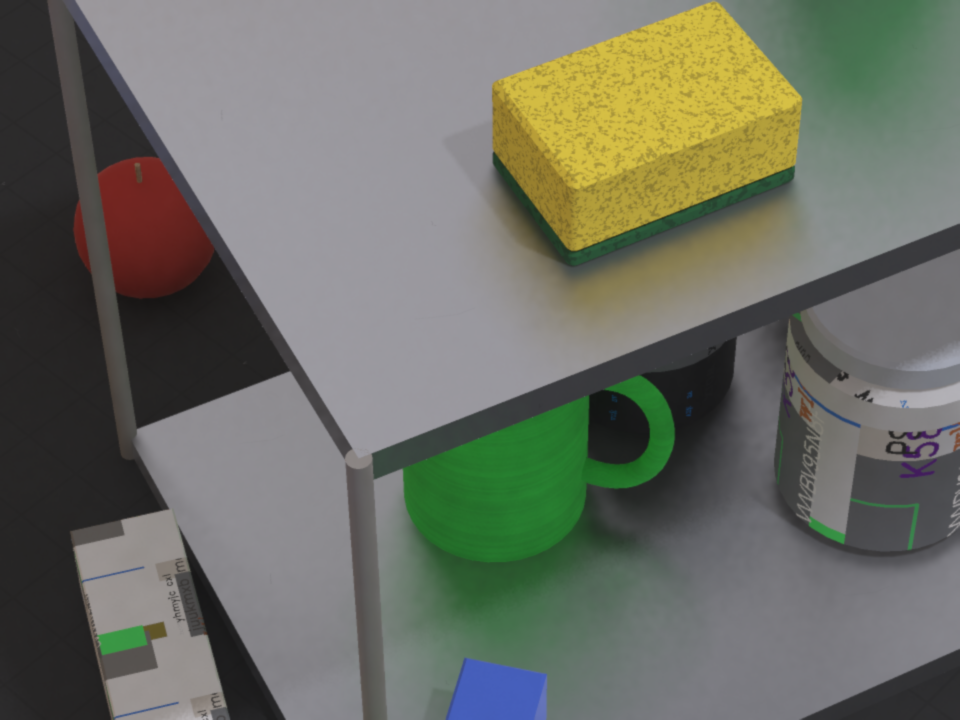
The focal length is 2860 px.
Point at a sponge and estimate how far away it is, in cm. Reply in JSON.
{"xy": [644, 131], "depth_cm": 92.5}
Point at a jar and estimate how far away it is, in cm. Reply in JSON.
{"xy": [876, 411], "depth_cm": 112.2}
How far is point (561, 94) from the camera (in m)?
0.94
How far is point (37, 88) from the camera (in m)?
1.40
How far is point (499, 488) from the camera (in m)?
1.15
